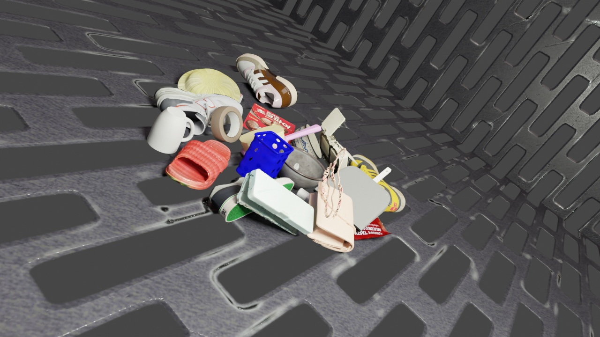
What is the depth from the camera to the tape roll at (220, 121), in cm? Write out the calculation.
Edges: (227, 106), (227, 142)
Actual size across the line of sight ≈ 9.4 cm
Apparent size = 142 − 106 = 36 px
Focal length ≈ 430 px
Depth = focal length × actual size ÷ apparent size = 430 × 9.4 ÷ 36 = 112.3 cm
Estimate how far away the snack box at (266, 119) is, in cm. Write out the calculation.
Edges: (250, 109), (293, 132)
Actual size across the line of sight ≈ 15.2 cm
Apparent size = √((293 − 250)² + (132 − 109)²) = 49 px
Depth = focal length × actual size ÷ apparent size = 430 × 15.2 ÷ 49 = 133.4 cm
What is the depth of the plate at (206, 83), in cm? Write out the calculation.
Edges: (177, 82), (242, 95)
Actual size across the line of sight ≈ 19.7 cm
Apparent size = √((242 − 177)² + (95 − 82)²) = 66 px
Depth = focal length × actual size ÷ apparent size = 430 × 19.7 ÷ 66 = 128.3 cm
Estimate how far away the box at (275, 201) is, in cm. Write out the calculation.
Edges: (242, 183), (313, 224)
Actual size across the line of sight ≈ 17.3 cm
Apparent size = √((313 − 242)² + (224 − 183)²) = 82 px
Depth = focal length × actual size ÷ apparent size = 430 × 17.3 ÷ 82 = 90.7 cm
